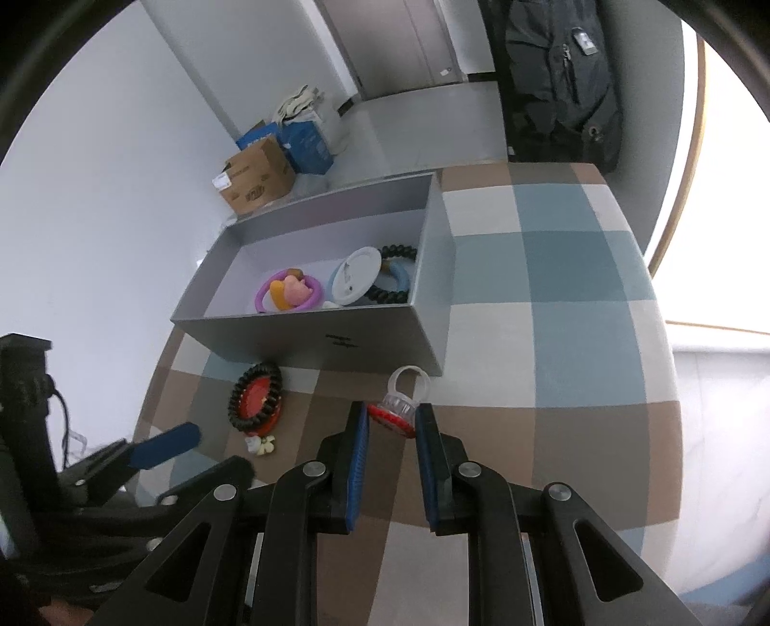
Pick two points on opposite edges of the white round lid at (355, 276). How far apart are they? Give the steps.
Physical size ≈ 4.2 cm
Opposite edges: (334, 301), (377, 250)
Apparent size = √((377 − 334)² + (301 − 250)²) = 67 px
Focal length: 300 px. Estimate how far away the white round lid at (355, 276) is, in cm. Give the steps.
Depth = focal length × physical size / apparent size = 300 × 4.2 / 67 = 18.8 cm
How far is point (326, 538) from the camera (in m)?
0.13
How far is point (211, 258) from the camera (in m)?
0.20
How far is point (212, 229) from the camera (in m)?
0.98
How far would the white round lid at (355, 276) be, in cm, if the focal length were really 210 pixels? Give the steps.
Depth = focal length × physical size / apparent size = 210 × 4.2 / 67 = 13.2 cm
